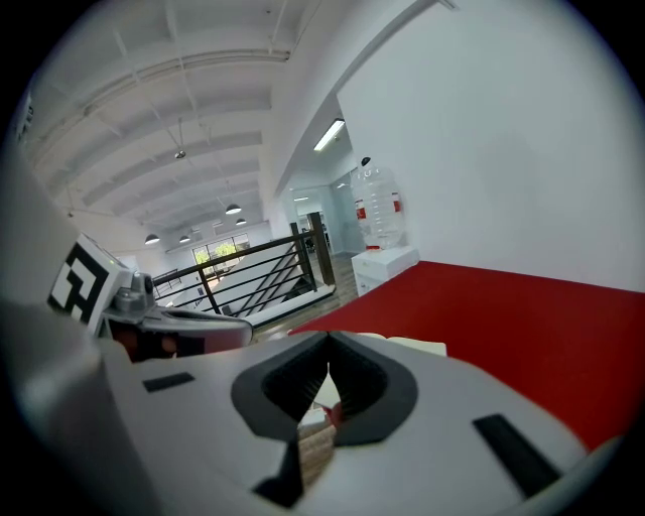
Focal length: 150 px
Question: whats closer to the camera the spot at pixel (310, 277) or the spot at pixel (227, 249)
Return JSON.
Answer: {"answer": "spot at pixel (310, 277)"}

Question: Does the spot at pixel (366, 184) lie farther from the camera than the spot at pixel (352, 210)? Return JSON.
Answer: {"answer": false}

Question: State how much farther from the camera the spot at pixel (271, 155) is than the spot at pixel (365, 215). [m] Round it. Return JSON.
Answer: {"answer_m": 2.3}

